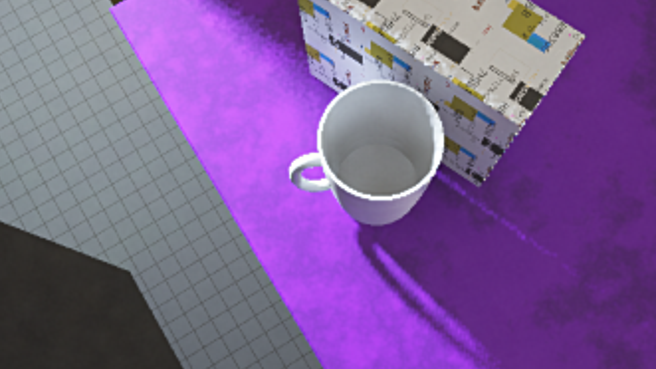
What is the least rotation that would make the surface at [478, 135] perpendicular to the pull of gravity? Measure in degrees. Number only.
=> 90
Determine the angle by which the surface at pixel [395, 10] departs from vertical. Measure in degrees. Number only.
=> 90
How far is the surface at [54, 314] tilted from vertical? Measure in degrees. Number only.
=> 0
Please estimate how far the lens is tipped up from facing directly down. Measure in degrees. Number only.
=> 17
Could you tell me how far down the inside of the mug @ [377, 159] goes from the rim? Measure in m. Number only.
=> 0.11
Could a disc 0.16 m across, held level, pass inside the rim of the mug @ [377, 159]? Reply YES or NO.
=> NO
